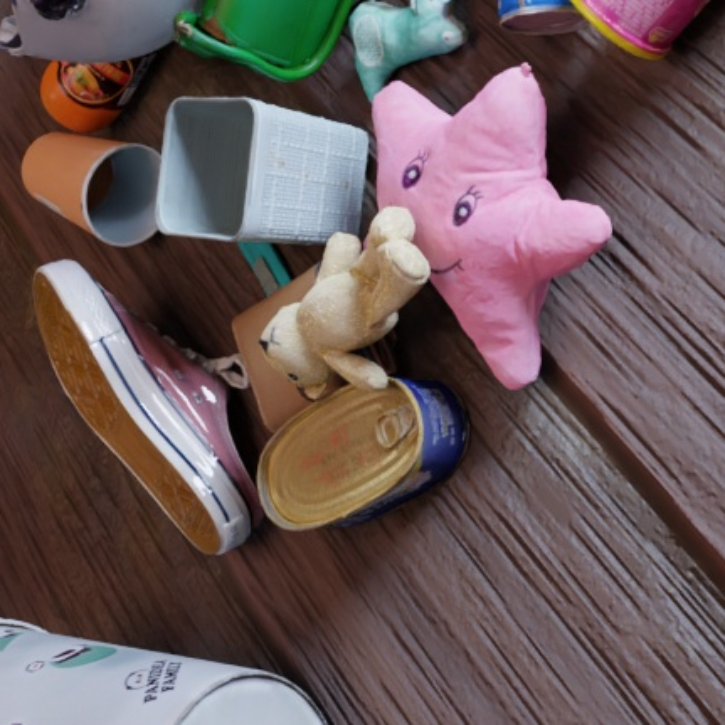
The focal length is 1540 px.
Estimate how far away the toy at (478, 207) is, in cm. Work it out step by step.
Opposite edges: (383, 86), (537, 375)
Actual size ≈ 19.1 cm
Apparent size = √((537 - 383)² + (375 - 86)²) = 327 px
Distance from the camera = focal length × actual size / apparent size = 1540 × 19.1 / 327 = 90.0 cm
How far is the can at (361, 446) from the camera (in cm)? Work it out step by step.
Opposite edges: (260, 502), (460, 403)
Actual size ≈ 13.9 cm
Apparent size = √((460 - 260)² + (502 - 403)²) = 223 px
Distance from the camera = focal length × actual size / apparent size = 1540 × 13.9 / 223 = 96.0 cm
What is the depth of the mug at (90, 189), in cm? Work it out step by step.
Opposite edges: (20, 176), (159, 176)
Actual size ≈ 10.7 cm
Apparent size = 159 - 20 = 139 px
Distance from the camera = focal length × actual size / apparent size = 1540 × 10.7 / 139 = 118.5 cm
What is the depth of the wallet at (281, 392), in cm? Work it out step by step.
Opposite edges: (252, 407), (393, 337)
Actual size ≈ 10.2 cm
Apparent size = √((393 - 252)² + (407 - 337)²) = 157 px
Distance from the camera = focal length × actual size / apparent size = 1540 × 10.2 / 157 = 100.1 cm
